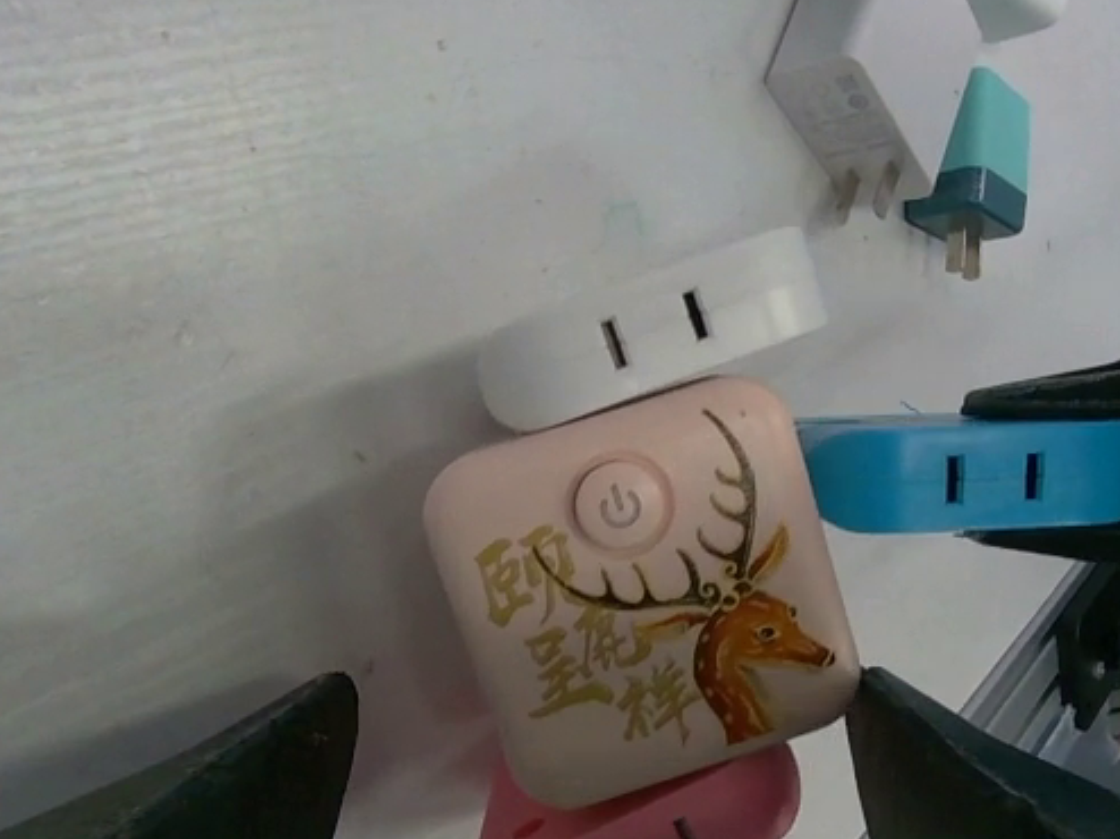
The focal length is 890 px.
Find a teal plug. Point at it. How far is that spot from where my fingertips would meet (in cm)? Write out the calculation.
Where the fingertips would meet: at (602, 679), depth ≈ 14.8 cm
Teal plug: at (978, 202), depth ≈ 27.7 cm
Forward = object depth - fingertip depth = 27.7 - 14.8 = 12.9 cm
Right of the fingertips ≈ 11.1 cm
Down from the fingertips ≈ -12.9 cm
Distance = √(forward² + right² + down²) = √(12.9² + 11.1² + (-12.9)²) = 21.4 cm
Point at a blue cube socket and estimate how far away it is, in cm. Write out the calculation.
Pixel: (887, 475)
Edge pixels: (965, 418), (965, 529)
Span in the image = 529 - 418 = 111 px
Actual span ≈ 1.7 cm
Depth = focal length × actual span / span in the image = 890 × 1.7 / 111 = 13.6 cm
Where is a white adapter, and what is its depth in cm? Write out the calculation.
Pixel: (615, 345)
Edge pixels: (480, 390), (815, 276)
Span in the image = √((815 - 480)² + (390 - 276)²) = 354 px
Actual span ≈ 5.3 cm
Depth = focal length × actual span / span in the image = 890 × 5.3 / 354 = 13.3 cm
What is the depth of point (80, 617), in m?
0.13
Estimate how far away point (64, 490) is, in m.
0.13
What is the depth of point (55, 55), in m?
0.12
